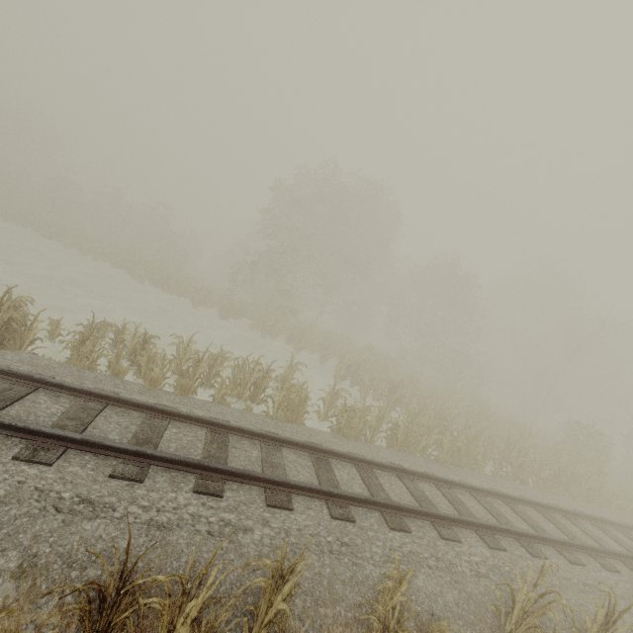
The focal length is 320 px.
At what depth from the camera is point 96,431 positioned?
548 cm

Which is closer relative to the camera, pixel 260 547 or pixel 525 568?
pixel 260 547

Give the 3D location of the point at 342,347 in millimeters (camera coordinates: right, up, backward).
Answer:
(2110, -2509, -25484)

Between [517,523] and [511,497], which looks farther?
[511,497]

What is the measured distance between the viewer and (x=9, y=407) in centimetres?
524

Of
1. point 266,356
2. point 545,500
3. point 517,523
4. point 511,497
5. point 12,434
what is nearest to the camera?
point 12,434

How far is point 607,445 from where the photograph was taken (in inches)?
687

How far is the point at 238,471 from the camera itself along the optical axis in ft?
18.2

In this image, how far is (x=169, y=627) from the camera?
10.1 feet

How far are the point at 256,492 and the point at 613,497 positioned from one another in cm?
1623

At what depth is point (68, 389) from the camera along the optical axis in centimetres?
616

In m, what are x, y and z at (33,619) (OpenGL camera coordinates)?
(-2.81, -3.00, -3.14)

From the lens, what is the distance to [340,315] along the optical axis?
34375 mm

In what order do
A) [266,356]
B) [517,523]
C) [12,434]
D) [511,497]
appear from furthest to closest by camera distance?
[266,356] → [511,497] → [517,523] → [12,434]

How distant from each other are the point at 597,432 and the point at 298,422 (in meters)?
18.2

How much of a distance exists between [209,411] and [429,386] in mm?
17992

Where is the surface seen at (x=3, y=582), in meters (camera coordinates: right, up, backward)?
(-3.17, -2.69, -3.20)

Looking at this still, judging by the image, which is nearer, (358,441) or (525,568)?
(525,568)

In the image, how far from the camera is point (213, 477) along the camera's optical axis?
17.7 ft

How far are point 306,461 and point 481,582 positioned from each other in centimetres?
384

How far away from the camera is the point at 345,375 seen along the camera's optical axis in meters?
18.4
